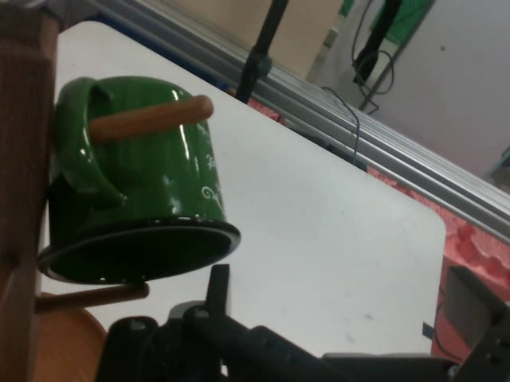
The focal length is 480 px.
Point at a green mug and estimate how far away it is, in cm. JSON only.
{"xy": [137, 214], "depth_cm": 19.7}
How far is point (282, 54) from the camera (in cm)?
91.2
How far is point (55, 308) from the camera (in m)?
0.26
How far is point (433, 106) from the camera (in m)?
1.04
